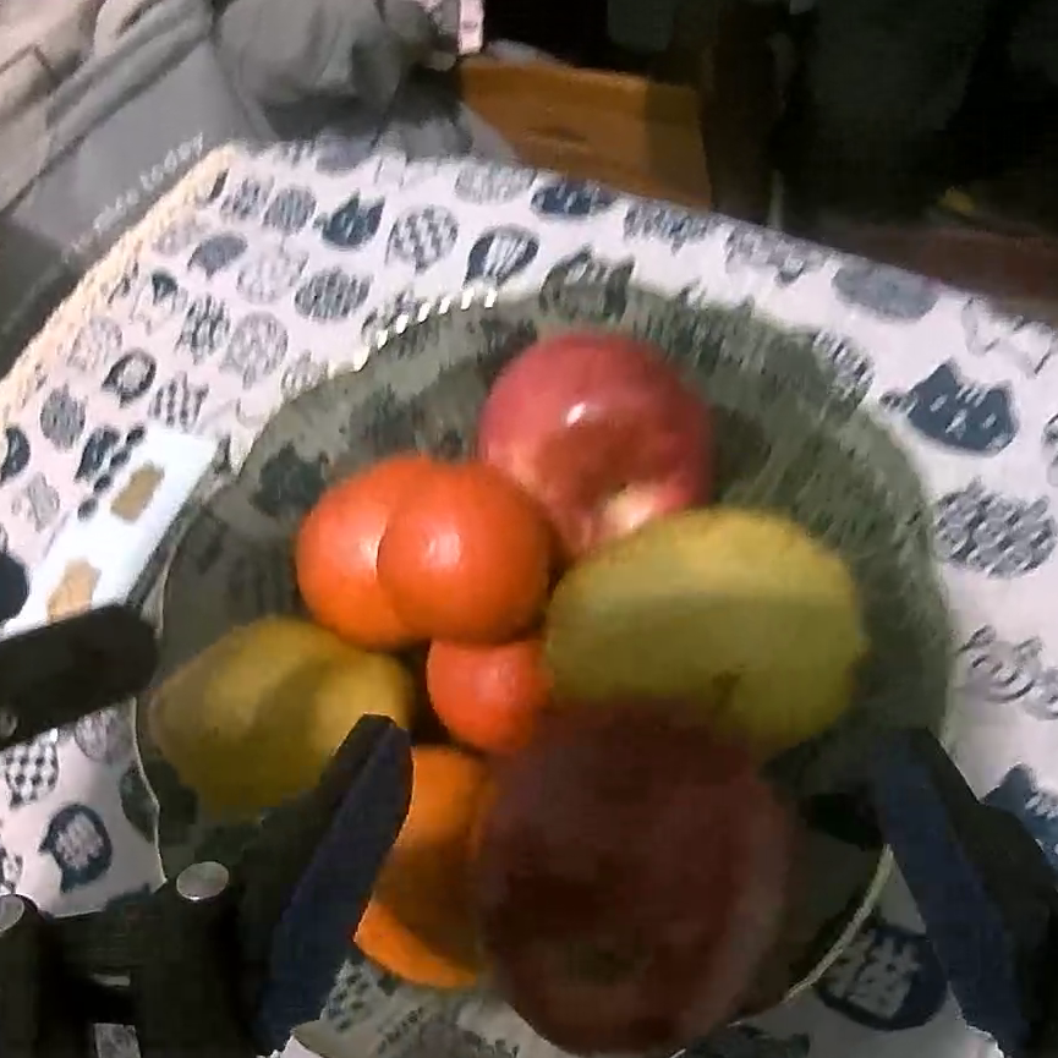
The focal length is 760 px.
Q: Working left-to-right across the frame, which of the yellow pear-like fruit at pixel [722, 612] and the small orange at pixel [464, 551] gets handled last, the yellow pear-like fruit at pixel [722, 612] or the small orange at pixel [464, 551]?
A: the yellow pear-like fruit
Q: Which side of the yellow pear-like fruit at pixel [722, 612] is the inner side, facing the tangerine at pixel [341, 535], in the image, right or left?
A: left
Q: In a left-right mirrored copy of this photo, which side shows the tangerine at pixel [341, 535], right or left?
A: right
